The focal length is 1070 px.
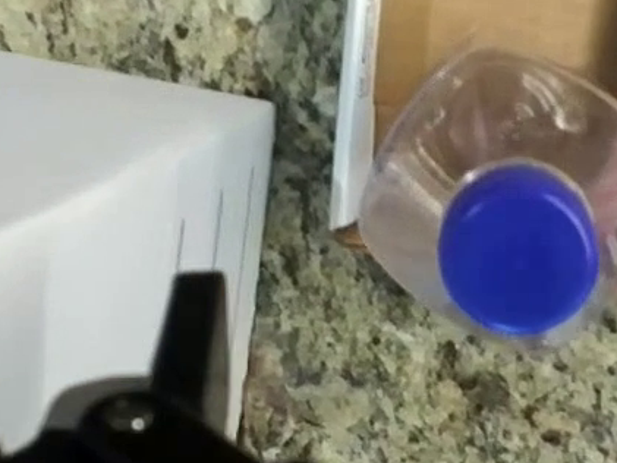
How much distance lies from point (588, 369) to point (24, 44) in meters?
0.239

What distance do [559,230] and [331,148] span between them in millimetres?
196

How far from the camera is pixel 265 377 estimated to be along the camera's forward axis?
41.2 centimetres

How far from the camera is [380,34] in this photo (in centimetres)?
37.2

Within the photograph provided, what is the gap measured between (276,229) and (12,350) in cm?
22.0

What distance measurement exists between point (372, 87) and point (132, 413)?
271 millimetres

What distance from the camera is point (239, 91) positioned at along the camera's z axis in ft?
1.273

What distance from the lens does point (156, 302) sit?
26.6 centimetres

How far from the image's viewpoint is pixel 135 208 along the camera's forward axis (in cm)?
23.6

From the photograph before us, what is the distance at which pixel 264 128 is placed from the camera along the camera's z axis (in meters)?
0.366

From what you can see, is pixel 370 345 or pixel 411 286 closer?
pixel 411 286

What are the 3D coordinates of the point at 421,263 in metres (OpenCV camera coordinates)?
(0.025, 0.007, 0.235)

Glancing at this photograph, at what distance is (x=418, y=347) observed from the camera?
1.314 ft

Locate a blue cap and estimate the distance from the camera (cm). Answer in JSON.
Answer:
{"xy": [519, 249], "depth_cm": 19.9}

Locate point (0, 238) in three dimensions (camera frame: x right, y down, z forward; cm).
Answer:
(-4.8, 0.1, 17.0)

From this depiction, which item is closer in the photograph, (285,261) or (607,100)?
(607,100)

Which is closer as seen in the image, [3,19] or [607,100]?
[607,100]

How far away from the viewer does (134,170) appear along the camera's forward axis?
0.237 m
